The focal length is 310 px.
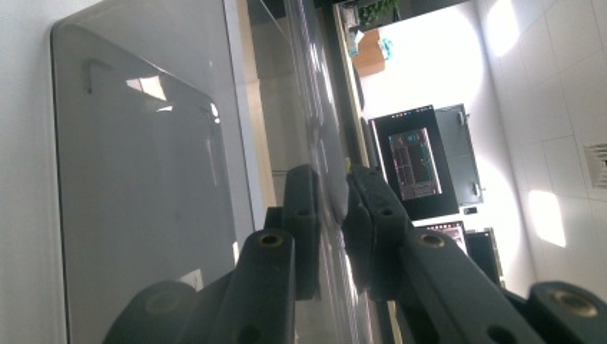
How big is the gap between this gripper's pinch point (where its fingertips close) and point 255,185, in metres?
0.259

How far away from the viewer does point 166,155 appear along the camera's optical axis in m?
0.225

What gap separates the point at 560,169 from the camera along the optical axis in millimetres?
2976

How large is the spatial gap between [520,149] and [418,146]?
2.641 metres

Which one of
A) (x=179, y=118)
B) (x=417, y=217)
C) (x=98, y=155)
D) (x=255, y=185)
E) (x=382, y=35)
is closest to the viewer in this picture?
(x=98, y=155)

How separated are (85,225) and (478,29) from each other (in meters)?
4.709

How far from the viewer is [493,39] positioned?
12.024ft

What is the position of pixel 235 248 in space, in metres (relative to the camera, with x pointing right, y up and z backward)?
(-0.063, -0.073, -0.293)

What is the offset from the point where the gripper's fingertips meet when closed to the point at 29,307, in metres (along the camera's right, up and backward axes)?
(-0.121, -0.049, -0.015)

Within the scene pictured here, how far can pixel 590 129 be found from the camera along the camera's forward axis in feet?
8.388

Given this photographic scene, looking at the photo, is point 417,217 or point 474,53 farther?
point 474,53

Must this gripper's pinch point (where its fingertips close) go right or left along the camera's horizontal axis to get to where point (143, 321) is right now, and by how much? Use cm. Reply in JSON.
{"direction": "left", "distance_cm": 3.4}

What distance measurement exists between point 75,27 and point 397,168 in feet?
5.490

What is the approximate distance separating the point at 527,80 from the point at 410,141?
2447 millimetres

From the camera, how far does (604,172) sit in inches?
98.38

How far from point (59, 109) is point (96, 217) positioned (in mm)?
57

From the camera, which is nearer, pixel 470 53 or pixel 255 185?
pixel 255 185

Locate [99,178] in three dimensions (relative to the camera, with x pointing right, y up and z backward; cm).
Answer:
(-11.1, -0.4, -16.8)

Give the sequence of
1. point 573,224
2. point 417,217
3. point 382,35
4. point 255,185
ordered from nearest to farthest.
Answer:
point 255,185 < point 417,217 < point 573,224 < point 382,35

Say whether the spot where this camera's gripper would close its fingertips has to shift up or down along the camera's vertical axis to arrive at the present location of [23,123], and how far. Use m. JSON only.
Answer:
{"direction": "up", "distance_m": 0.028}

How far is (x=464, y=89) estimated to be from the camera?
3.864m

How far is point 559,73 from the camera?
2.769 m

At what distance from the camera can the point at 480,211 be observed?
3807mm

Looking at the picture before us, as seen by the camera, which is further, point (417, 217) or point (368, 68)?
point (368, 68)

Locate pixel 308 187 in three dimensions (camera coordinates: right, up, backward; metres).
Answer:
(0.002, -0.005, -0.090)

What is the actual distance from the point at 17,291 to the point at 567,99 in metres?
3.655

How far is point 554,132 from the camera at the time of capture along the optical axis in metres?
2.958
